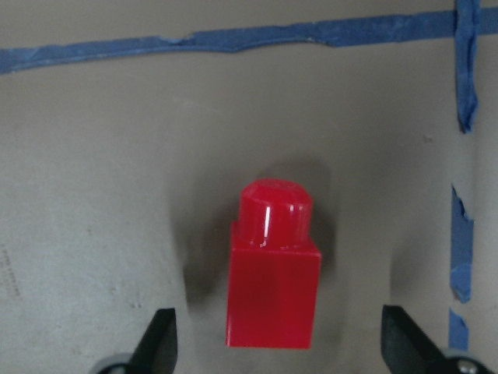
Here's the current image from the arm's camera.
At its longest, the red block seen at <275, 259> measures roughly 60 mm.
